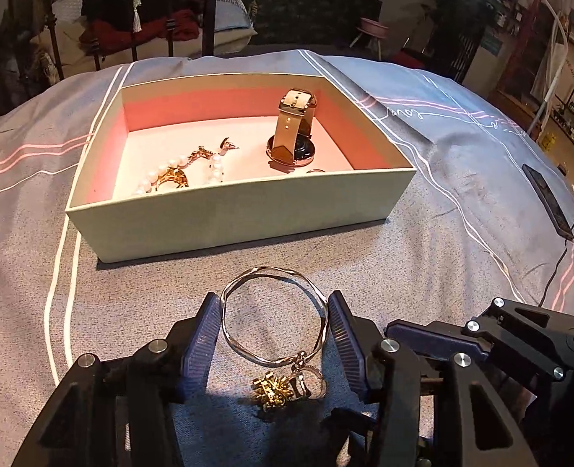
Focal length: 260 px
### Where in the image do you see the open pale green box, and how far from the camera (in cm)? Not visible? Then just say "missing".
column 242, row 212, 12.6 cm

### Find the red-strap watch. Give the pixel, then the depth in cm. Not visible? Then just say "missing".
missing

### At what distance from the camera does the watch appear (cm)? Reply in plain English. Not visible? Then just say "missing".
The watch has a depth from the camera of 17.1 cm.

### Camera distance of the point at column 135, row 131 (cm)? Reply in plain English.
Looking through the camera, the point at column 135, row 131 is about 19.9 cm away.

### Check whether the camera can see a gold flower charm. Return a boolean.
true

